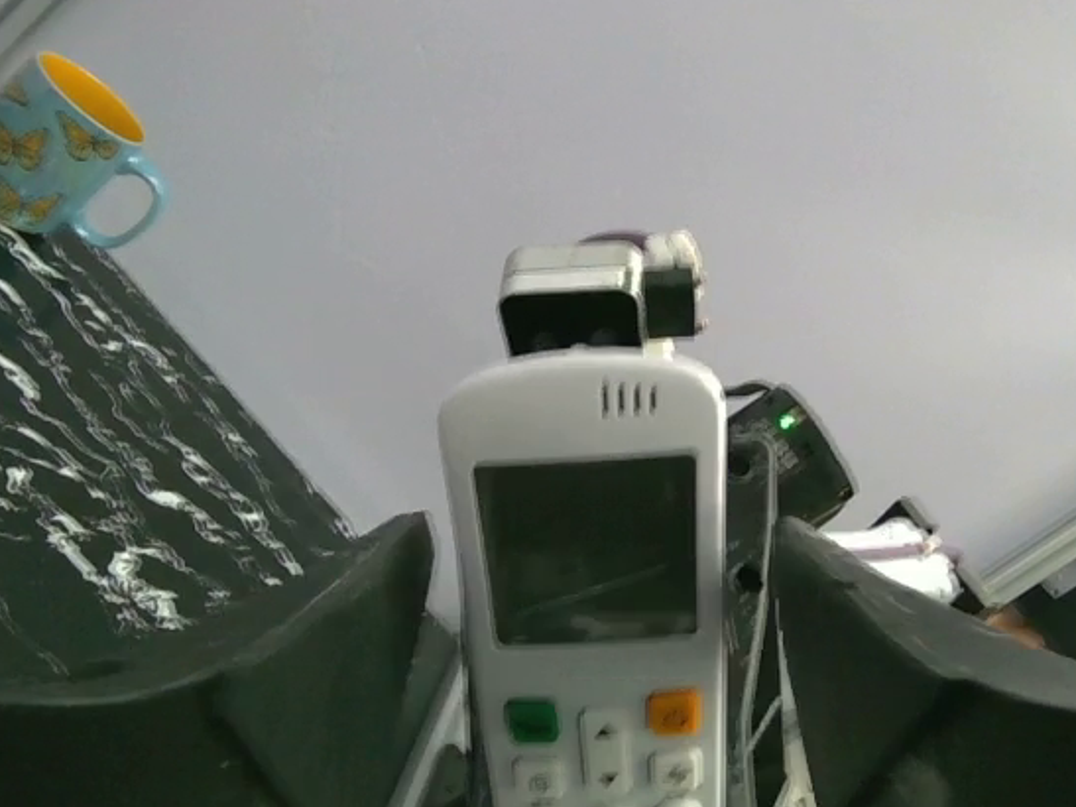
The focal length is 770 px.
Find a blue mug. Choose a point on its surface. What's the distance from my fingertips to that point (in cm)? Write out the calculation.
Where the fingertips would meet: at (594, 536), depth ≈ 14.9 cm
Blue mug: at (58, 132), depth ≈ 55.5 cm
Forward = object depth − fingertip depth = 55.5 − 14.9 = 40.6 cm
Right of the fingertips ≈ -39.9 cm
Down from the fingertips ≈ -24.1 cm
Straight-line distance = √(forward² + right² + down²) = √(40.6² + (-39.9)² + (-24.1)²) = 61.8 cm
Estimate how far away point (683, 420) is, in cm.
12.3
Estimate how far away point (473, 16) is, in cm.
70.4
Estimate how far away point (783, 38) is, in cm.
70.5
